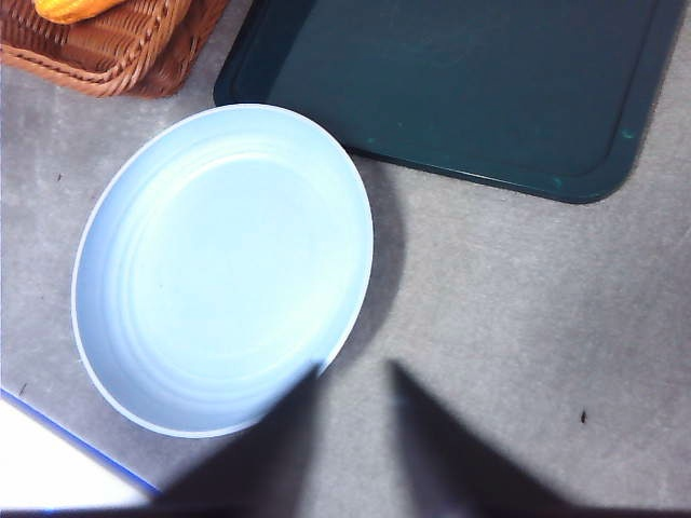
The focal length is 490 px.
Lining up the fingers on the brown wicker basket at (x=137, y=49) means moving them 13.3 cm left and 8.3 cm up.
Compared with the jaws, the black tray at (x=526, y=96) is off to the right.
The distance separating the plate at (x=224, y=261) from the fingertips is 20.9 cm.
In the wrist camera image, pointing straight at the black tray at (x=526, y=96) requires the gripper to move up.
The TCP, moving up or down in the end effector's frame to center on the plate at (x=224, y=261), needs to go 4.3 cm down.
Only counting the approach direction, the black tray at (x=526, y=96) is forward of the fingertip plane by 18.4 cm.
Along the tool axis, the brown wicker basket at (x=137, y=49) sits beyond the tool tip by 22.3 cm.
